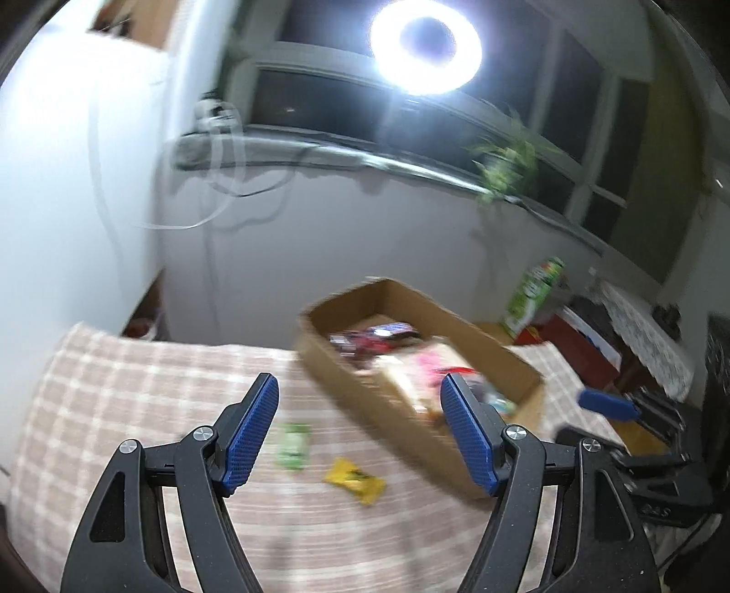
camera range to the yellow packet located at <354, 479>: 20 centimeters
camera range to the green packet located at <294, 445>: 22 centimeters
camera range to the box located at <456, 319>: 34 centimeters
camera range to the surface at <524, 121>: 120 centimeters
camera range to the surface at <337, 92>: 104 centimeters
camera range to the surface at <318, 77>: 97 centimeters
